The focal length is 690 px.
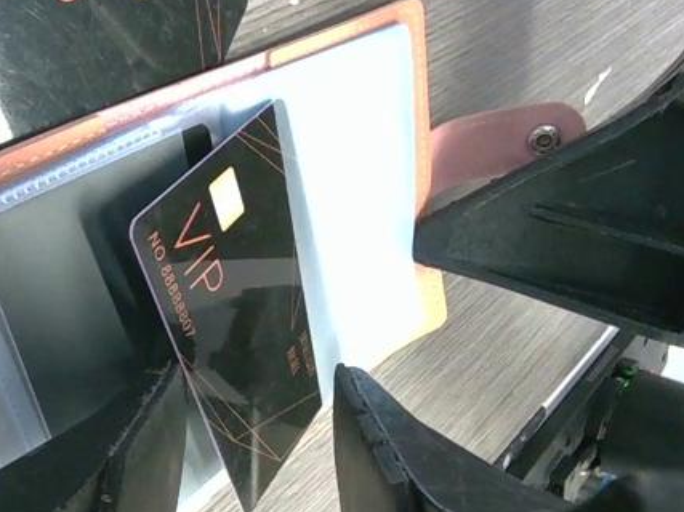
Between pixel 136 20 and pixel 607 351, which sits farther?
pixel 607 351

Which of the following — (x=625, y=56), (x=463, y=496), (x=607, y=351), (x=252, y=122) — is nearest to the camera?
(x=463, y=496)

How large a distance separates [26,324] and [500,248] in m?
0.137

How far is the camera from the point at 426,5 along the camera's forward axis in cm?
20.3

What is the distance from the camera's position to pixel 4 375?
0.390 ft

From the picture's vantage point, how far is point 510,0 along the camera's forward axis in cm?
23.7

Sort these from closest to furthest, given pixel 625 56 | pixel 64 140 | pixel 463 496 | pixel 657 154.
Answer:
1. pixel 463 496
2. pixel 64 140
3. pixel 657 154
4. pixel 625 56

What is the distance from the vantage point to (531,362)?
1.093 feet

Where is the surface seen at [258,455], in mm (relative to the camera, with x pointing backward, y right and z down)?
(-173, -21, 51)

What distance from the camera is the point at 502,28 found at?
0.779 feet

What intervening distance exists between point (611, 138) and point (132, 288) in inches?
5.18

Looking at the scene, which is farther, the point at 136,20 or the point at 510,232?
the point at 510,232

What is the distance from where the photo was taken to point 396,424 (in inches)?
4.09

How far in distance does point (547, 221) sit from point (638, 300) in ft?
0.107

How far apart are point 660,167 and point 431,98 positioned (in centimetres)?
6.6

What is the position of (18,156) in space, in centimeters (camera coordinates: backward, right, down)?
(-11.7, -5.7, -1.8)

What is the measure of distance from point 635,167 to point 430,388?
0.111 metres

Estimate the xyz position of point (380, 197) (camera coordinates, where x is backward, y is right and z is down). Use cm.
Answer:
(-19.5, 1.0, -1.6)

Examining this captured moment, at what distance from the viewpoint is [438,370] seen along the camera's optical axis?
26.5cm

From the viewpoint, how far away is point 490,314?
11.32 inches

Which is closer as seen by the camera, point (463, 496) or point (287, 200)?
point (463, 496)

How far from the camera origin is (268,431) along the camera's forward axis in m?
0.174

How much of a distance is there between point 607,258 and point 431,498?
0.469 feet
